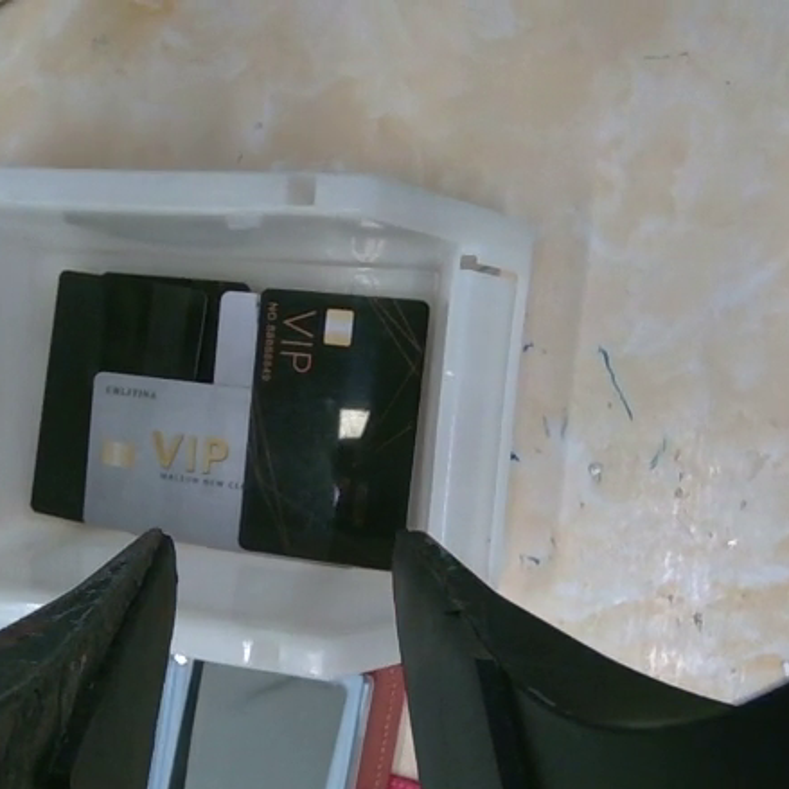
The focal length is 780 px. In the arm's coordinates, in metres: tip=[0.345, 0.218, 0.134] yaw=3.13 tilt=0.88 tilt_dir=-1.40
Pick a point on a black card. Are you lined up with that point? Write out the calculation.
Black card: at (342, 342)
Going straight down, the gripper lands at: (361, 497)
Offset right in the image ≈ -0.006 m
Offset up in the image ≈ 0.049 m
Image right, in the arm's axes = (cos(yaw), sin(yaw)) = (cos(3.13), sin(3.13)) = (-1.000, 0.012)
Image up, in the arm's axes = (-sin(yaw), cos(yaw)) = (-0.012, -1.000)
Move = offset right · image right + offset up · image up = -0.006 · (-1.000, 0.012) + 0.049 · (-0.012, -1.000) = (0.005, -0.049) m
Goal = tip + move = (0.345, 0.218) + (0.005, -0.049) = (0.350, 0.169) m
Distance to move = √(0.005² + (-0.049)²) = 0.049 m
Lined up (within 0.02 m)? 0.049 ≥ 0.02, so no
